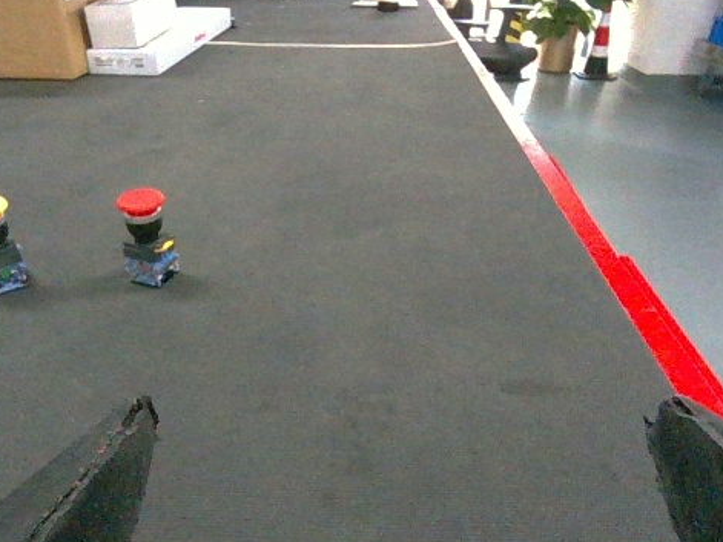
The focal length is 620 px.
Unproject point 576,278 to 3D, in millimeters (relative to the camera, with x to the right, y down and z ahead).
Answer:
(195, 7, 569)

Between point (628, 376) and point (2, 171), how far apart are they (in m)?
0.739

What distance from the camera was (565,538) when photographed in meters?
0.333

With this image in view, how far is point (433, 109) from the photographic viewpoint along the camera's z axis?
1.012 meters

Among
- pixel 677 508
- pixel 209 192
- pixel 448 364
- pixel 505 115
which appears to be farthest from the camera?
pixel 505 115

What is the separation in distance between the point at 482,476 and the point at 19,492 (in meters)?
0.326

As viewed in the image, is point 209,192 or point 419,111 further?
point 419,111

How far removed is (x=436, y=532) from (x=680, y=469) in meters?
0.264

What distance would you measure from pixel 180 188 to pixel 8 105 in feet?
1.614

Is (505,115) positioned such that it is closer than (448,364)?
No

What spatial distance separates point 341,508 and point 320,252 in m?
0.296

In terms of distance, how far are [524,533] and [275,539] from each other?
0.438 feet

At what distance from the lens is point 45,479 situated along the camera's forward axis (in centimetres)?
7.7

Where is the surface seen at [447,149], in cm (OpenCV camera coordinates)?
(11.8, -16.8, 86.0)

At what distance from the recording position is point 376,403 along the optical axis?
41.6 cm

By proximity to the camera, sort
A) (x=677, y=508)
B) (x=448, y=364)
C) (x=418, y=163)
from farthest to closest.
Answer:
(x=418, y=163) → (x=448, y=364) → (x=677, y=508)

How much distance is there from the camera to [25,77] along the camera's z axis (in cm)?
113.4

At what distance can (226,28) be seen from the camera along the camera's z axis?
157.4 cm

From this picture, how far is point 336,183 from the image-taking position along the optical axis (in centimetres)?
74.9

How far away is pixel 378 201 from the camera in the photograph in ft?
2.317

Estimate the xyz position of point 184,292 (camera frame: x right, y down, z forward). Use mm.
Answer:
(-151, 18, 524)

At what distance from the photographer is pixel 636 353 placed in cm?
47.2

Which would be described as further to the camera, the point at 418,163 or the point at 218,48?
the point at 218,48
